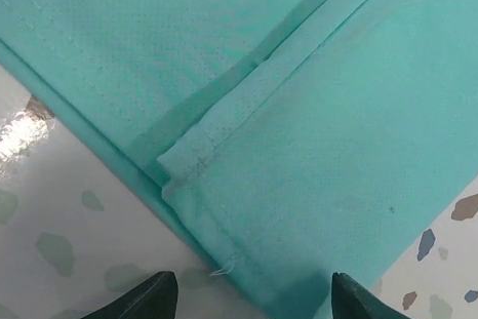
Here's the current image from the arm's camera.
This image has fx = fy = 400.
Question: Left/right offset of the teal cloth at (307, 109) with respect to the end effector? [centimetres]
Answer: right by 2

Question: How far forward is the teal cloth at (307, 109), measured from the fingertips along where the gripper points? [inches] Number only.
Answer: 2

